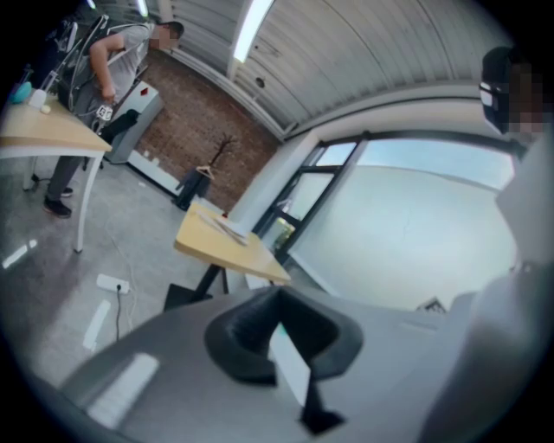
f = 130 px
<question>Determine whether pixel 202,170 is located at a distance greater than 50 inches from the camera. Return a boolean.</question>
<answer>true</answer>
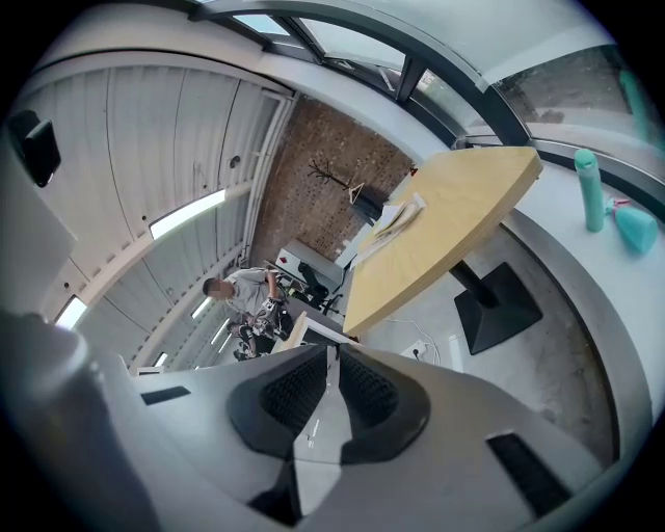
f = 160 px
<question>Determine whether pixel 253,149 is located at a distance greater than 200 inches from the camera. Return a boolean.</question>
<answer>false</answer>
